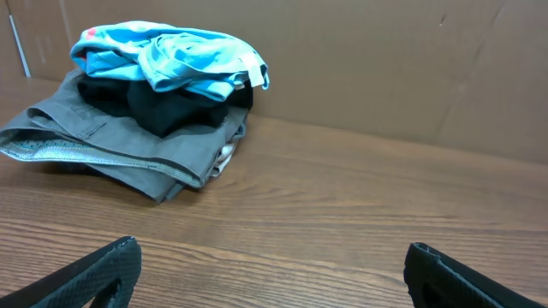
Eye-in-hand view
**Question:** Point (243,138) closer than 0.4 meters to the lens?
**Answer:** No.

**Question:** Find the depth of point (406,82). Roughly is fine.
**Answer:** 0.58 meters.

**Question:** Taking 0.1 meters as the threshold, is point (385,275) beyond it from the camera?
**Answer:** Yes.

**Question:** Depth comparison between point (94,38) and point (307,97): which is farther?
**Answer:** Point (307,97).

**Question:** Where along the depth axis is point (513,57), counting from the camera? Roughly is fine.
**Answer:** 0.55 meters.

